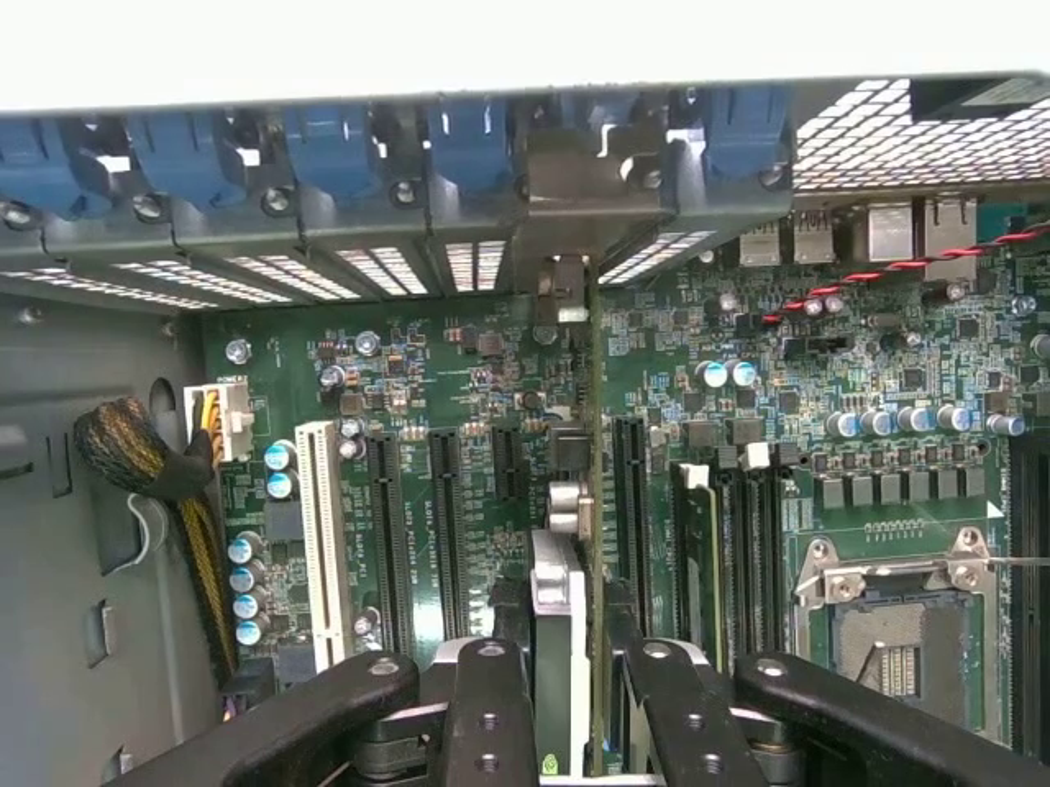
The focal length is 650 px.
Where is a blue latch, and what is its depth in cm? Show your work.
Location: (328, 156)
Edge pixels: (290, 158), (373, 146)
Apparent size = sqrt((373 - 290)^2 + (158 - 146)^2) = 84 px
Physical size ≈ 1.2 cm
Distance = focal length * physical size / apparent size = 650 * 1.2 / 84 = 9.3 cm
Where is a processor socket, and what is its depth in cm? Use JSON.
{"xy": [894, 632], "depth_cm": 23.2}
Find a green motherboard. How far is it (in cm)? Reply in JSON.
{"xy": [410, 394], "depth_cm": 21.7}
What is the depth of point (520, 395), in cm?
22.0
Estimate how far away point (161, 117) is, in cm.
8.7
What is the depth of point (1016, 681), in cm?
23.8
